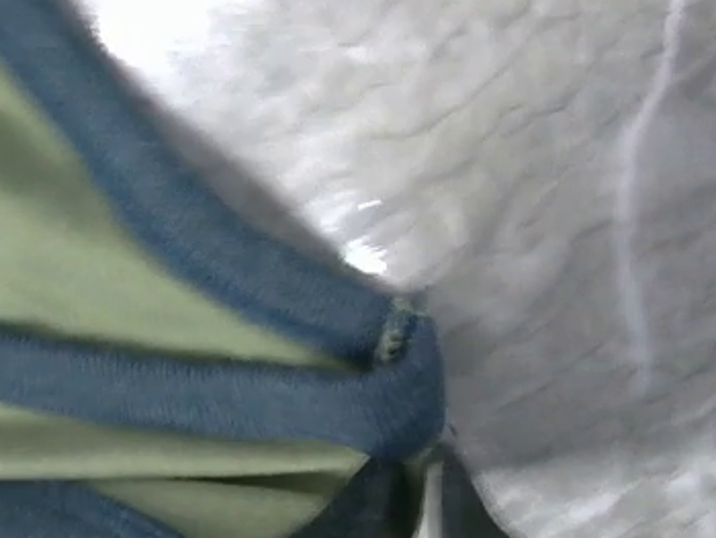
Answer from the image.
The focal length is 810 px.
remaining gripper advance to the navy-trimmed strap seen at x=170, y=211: 22 millimeters
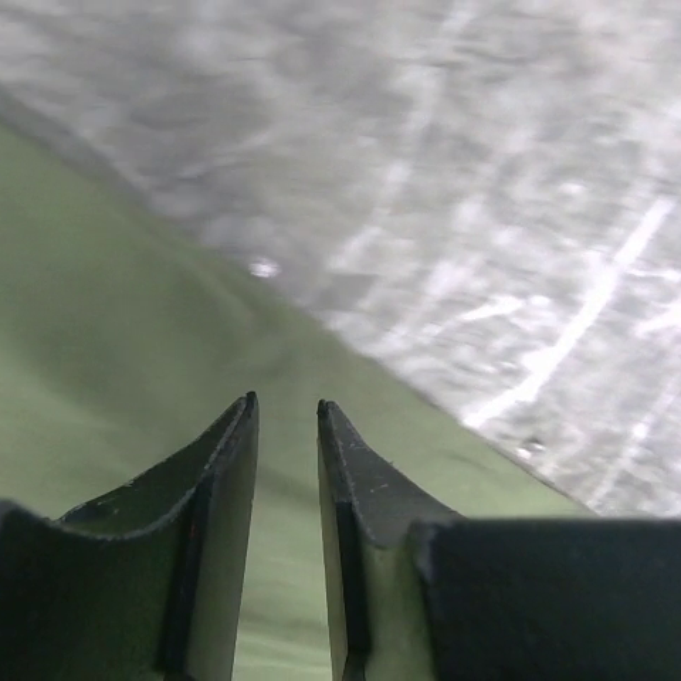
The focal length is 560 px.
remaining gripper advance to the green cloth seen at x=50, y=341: 13 millimeters
